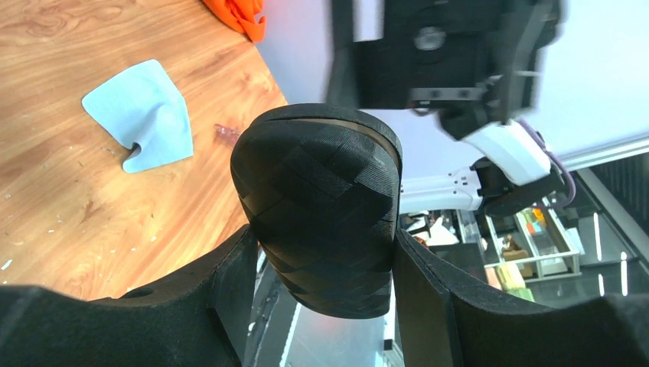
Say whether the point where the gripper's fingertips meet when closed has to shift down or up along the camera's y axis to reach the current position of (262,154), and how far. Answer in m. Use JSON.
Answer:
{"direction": "up", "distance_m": 0.029}

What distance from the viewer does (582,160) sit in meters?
0.76

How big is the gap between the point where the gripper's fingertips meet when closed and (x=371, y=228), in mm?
36

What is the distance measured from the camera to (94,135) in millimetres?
336

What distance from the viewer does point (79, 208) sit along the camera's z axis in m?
0.30

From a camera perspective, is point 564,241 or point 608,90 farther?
point 564,241

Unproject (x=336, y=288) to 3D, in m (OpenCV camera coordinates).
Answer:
(0.002, 0.042, 0.136)

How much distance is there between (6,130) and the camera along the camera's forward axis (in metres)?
0.27

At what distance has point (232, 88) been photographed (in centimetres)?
58.2

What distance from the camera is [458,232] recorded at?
4.39 meters

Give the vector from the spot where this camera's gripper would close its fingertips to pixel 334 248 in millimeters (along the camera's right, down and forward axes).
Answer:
(2, 4, -27)

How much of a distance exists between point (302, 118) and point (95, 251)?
302mm

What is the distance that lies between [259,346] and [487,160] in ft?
1.47

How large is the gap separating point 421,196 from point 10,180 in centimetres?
48.8

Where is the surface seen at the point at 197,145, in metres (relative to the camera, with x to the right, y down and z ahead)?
(-0.188, -0.058, 0.466)

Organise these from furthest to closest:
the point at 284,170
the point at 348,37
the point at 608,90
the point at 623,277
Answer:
the point at 623,277
the point at 608,90
the point at 348,37
the point at 284,170

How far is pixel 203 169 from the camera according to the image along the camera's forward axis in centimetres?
46.3

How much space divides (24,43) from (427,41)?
1.176ft

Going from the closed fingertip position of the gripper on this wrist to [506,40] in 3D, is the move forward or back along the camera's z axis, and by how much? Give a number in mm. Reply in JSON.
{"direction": "forward", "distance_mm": 30}

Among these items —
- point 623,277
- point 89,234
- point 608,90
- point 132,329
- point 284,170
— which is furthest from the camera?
point 623,277

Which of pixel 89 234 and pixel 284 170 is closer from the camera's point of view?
pixel 284 170

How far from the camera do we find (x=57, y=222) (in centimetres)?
28.6

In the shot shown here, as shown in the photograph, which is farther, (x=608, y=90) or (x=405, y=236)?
(x=608, y=90)

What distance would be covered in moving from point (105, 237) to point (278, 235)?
0.919 ft

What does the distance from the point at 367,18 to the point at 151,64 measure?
1.510ft

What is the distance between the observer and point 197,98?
49.1 cm

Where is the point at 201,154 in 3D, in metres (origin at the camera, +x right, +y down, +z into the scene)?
(-0.183, -0.046, 0.468)
